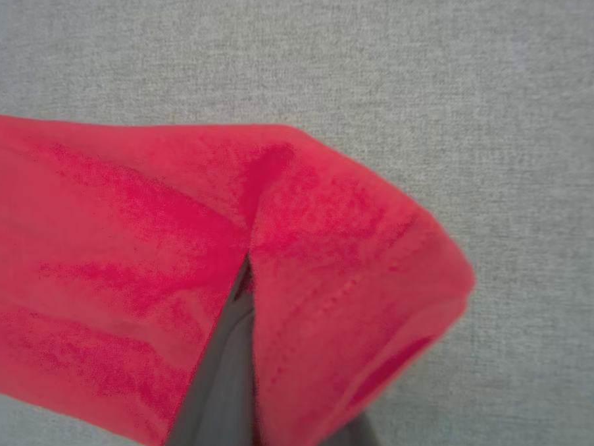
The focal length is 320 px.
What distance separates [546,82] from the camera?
0.128m

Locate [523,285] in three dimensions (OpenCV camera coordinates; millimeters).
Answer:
(82, 23, 127)

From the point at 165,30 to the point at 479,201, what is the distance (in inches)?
5.98

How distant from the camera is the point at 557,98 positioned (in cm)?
12.8

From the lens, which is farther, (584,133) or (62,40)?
(62,40)

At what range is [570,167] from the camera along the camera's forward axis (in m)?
0.126

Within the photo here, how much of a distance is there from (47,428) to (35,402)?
0.055 ft

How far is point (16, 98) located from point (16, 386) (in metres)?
0.149

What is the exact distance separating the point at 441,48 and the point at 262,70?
7.1cm

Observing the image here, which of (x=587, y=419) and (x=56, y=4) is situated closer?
(x=587, y=419)

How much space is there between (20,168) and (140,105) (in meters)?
0.069

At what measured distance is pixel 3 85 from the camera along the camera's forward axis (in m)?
0.149

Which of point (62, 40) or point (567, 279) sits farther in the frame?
point (62, 40)

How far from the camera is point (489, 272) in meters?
0.128

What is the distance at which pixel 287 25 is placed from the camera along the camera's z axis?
5.39 inches

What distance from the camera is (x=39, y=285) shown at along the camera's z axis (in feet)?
0.460

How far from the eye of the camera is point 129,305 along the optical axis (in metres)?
0.134

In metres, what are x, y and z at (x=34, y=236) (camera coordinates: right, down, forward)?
(-0.128, 0.007, 0.143)

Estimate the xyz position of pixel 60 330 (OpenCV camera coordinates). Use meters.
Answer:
(-0.116, 0.053, 0.144)

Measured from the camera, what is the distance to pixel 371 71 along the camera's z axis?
133 mm

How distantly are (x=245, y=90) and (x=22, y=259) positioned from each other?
0.446 ft
